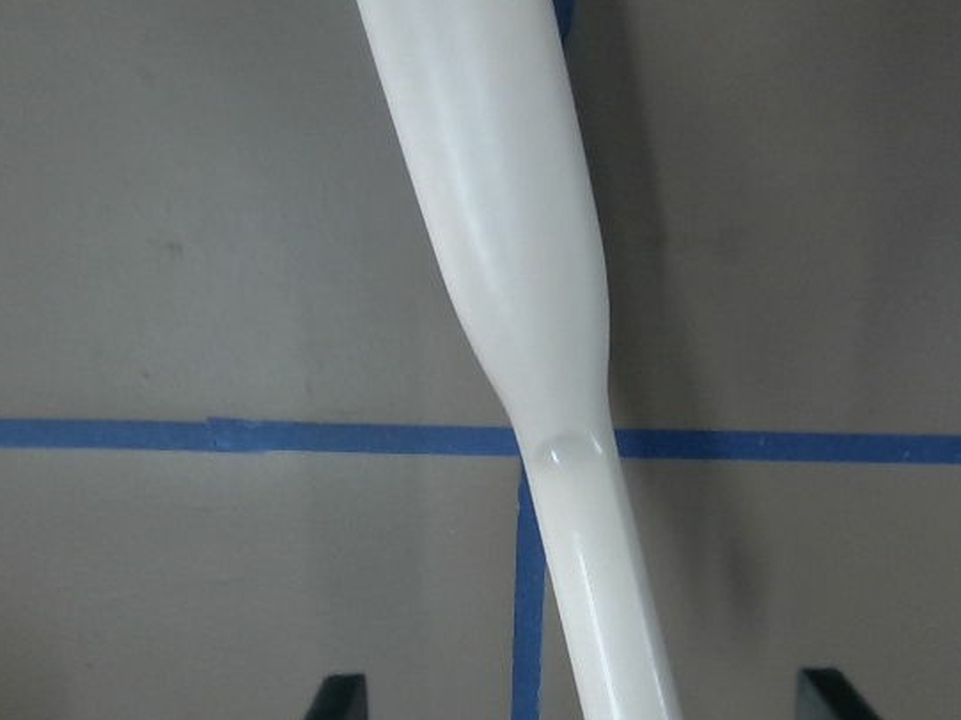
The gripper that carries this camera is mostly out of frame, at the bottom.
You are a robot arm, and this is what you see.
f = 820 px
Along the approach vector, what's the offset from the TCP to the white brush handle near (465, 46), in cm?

1.9

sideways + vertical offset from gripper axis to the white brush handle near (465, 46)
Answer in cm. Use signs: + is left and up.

(2.3, 13.0)

